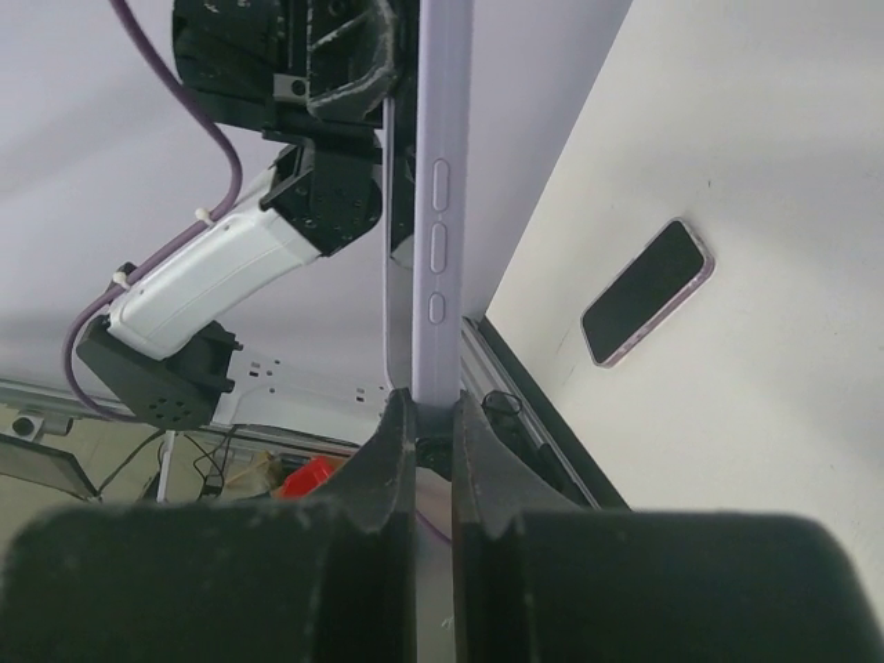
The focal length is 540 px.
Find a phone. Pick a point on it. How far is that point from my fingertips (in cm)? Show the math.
Where the fingertips would meet: pixel (438, 402), depth ≈ 14.9 cm
Phone: pixel (673, 265), depth ≈ 47.6 cm
Forward = object depth - fingertip depth = 47.6 - 14.9 = 32.7 cm
Right of the fingertips ≈ 20.5 cm
Down from the fingertips ≈ -8.2 cm
Total distance = sqrt(forward^2 + right^2 + down^2) = sqrt(32.7^2 + 20.5^2 + (-8.2)^2) = 39.5 cm
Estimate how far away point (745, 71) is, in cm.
47.0
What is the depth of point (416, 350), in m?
0.129
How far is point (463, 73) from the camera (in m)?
0.115
